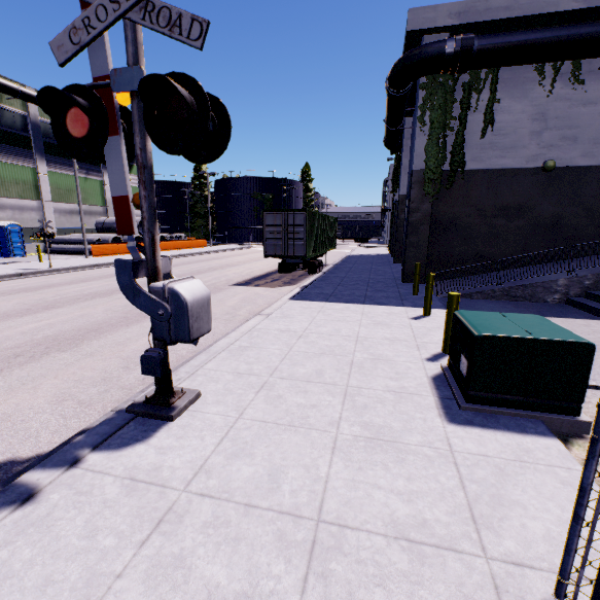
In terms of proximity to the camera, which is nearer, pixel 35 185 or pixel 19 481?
pixel 19 481

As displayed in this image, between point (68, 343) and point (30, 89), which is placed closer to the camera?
point (68, 343)

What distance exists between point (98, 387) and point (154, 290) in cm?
286

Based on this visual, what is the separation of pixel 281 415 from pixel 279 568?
1.99 meters

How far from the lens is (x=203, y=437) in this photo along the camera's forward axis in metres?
3.73

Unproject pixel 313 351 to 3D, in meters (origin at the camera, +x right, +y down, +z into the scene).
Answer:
(0.26, 1.03, 6.51)

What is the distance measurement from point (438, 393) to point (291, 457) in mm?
2593

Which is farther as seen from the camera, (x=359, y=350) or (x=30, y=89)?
(x=30, y=89)

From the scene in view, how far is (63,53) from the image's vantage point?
11.8 ft

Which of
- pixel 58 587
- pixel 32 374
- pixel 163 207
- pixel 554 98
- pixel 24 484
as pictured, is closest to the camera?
pixel 58 587

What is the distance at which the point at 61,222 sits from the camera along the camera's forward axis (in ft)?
112

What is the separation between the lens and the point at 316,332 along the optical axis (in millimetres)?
7700

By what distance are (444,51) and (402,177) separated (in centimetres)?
1148

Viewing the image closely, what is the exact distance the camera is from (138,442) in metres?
3.63

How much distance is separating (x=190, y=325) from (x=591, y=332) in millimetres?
9441

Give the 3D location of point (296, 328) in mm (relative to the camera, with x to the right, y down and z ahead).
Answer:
(-83, 716, 8002)

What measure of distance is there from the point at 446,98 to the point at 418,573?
52.1 feet

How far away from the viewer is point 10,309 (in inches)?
418

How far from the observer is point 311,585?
2.18 metres

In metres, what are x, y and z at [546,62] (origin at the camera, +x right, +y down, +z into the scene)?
(8.93, -8.58, 12.28)

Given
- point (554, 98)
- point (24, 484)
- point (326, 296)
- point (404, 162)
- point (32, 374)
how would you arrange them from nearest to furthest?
point (24, 484), point (32, 374), point (326, 296), point (554, 98), point (404, 162)

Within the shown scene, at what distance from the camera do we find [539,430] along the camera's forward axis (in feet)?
13.1

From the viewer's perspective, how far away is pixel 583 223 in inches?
545
